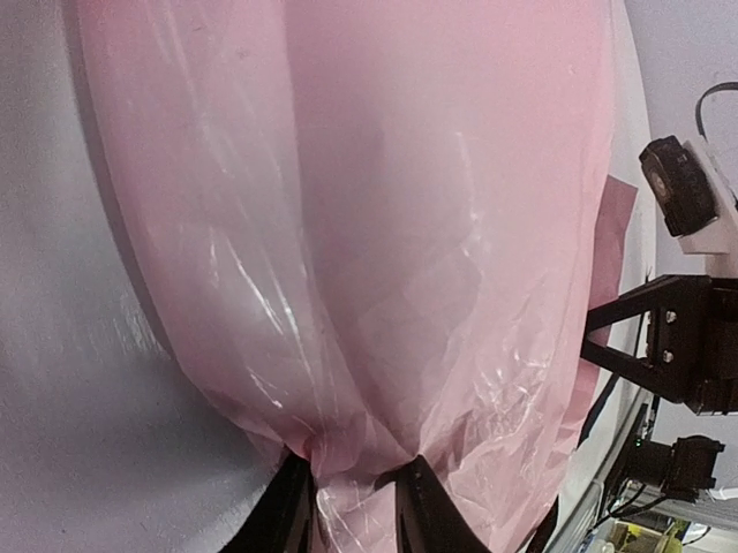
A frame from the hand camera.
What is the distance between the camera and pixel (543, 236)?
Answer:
Pixel (543, 236) lies at roughly 0.167 m from the camera.
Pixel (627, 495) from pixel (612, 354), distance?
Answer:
The actual distance between pixel (627, 495) and pixel (612, 354) is close to 0.438 m.
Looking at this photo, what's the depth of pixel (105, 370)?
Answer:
From the look of it, pixel (105, 370) is 0.068 m from the camera.
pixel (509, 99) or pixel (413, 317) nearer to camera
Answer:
Pixel (509, 99) and pixel (413, 317) differ in depth, and the closer of them is pixel (413, 317).
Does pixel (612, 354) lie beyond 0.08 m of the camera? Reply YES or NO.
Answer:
YES
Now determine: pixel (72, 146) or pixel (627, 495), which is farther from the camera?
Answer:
Given pixel (72, 146) and pixel (627, 495), the farther one from the lens is pixel (627, 495).
